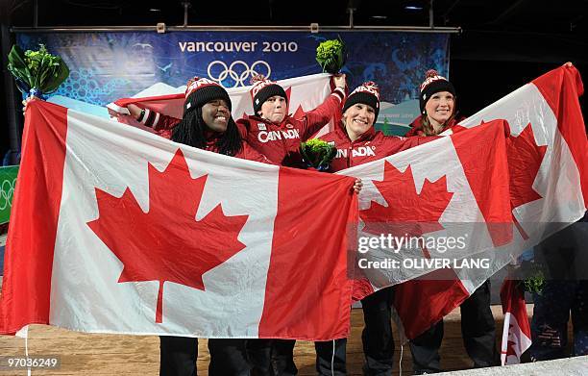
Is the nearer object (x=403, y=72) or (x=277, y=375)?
(x=277, y=375)

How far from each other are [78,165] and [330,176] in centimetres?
97

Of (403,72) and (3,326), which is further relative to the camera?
(403,72)

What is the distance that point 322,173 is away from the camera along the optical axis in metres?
2.26

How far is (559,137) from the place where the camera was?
2760mm

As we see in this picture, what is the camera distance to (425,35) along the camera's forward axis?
4.41 m

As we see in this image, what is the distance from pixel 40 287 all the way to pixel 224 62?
270 cm

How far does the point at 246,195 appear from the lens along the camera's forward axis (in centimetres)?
223

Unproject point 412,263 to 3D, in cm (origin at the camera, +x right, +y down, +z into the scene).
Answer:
(52, 33, 248)

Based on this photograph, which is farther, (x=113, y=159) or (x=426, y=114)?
(x=426, y=114)

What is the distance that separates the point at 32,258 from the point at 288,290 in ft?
3.10

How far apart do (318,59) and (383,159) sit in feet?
3.56

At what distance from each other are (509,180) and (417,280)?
2.09ft

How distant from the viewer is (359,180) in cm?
230

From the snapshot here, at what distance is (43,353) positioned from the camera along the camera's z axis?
3.02 meters

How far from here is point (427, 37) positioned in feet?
14.5

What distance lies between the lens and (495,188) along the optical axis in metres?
2.46

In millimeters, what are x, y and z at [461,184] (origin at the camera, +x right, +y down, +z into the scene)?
(744, -17, 2518)

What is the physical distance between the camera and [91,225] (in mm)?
2125

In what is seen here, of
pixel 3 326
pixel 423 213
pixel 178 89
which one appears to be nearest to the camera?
pixel 3 326

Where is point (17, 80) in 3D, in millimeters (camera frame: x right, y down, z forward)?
(-1126, -439, 2312)

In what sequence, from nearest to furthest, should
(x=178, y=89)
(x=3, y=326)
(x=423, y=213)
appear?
(x=3, y=326), (x=423, y=213), (x=178, y=89)
